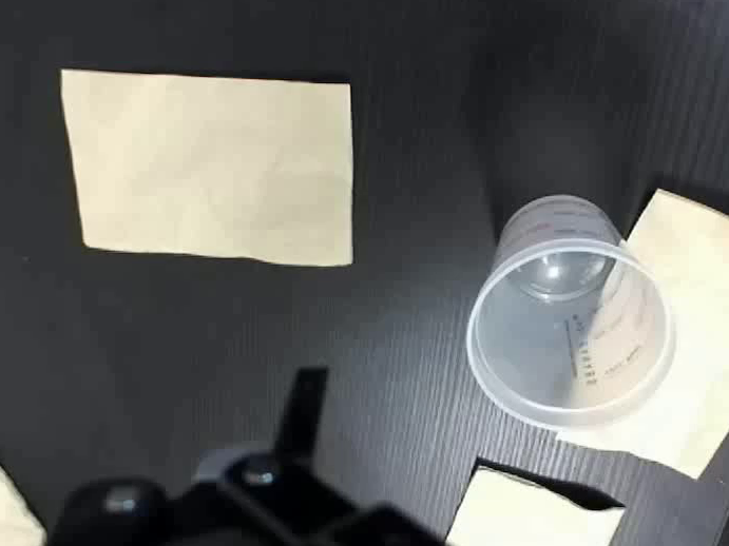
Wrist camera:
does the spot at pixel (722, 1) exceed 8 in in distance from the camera Yes.
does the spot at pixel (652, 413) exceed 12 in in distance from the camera Yes.
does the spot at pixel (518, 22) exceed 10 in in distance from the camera Yes.
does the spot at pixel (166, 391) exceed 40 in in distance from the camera No.
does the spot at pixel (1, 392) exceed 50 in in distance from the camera No.
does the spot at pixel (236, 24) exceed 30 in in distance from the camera No.
